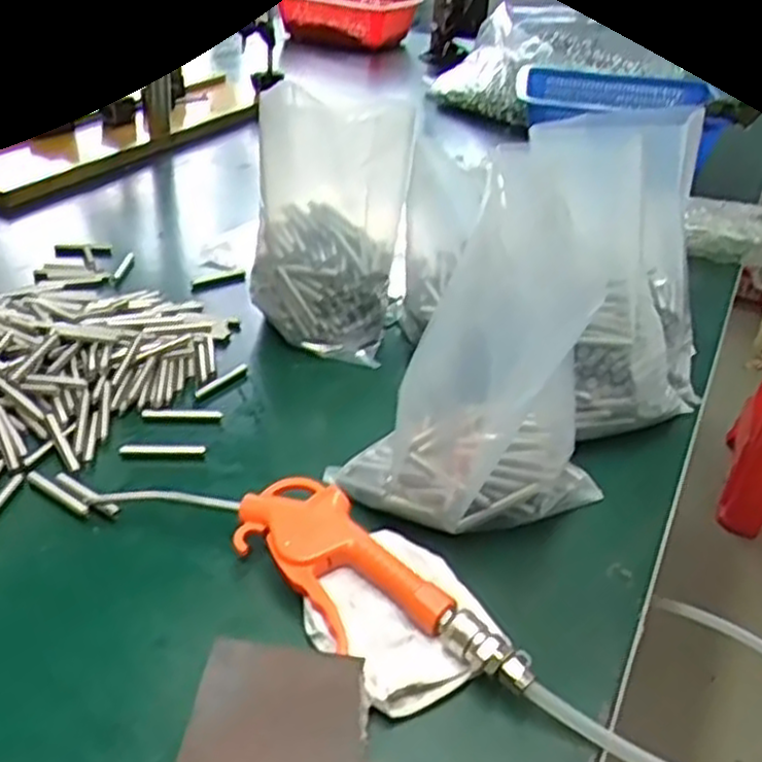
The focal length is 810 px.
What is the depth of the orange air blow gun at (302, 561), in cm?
47.2
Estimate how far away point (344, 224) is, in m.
0.63
